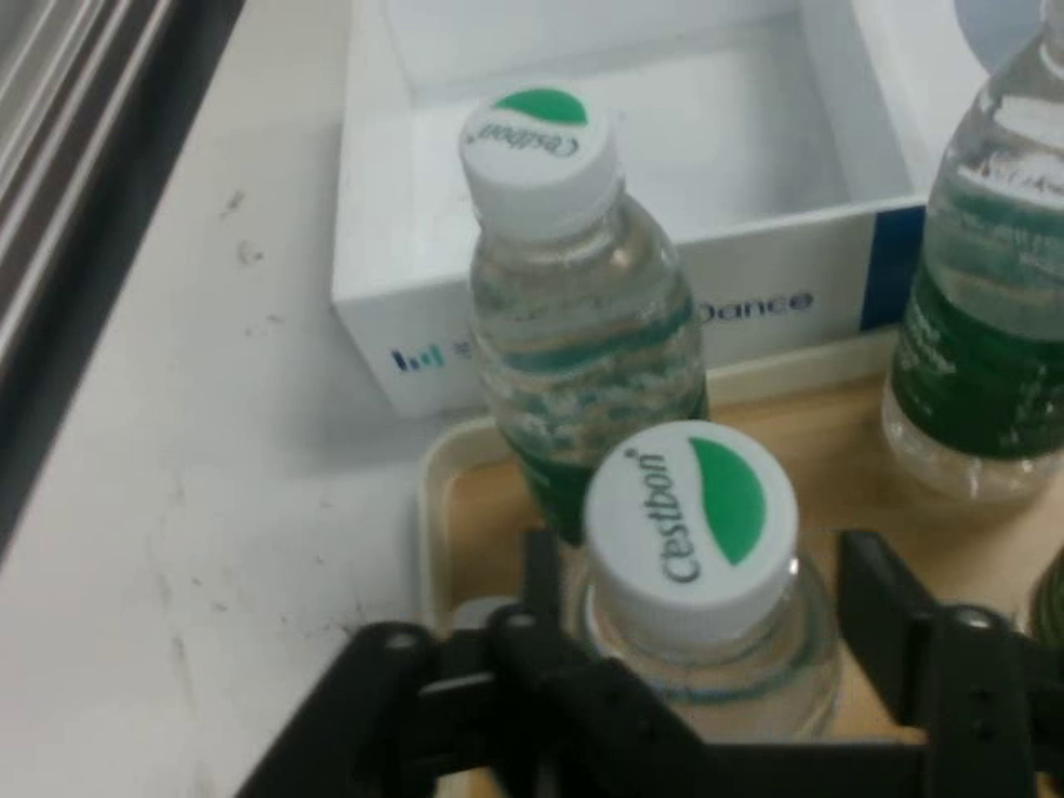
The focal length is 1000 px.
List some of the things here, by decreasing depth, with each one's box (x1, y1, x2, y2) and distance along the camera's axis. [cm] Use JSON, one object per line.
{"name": "white cardboard box", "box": [332, 0, 1037, 416], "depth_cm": 43.3}
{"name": "wooden tray", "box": [421, 339, 1064, 740], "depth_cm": 36.4}

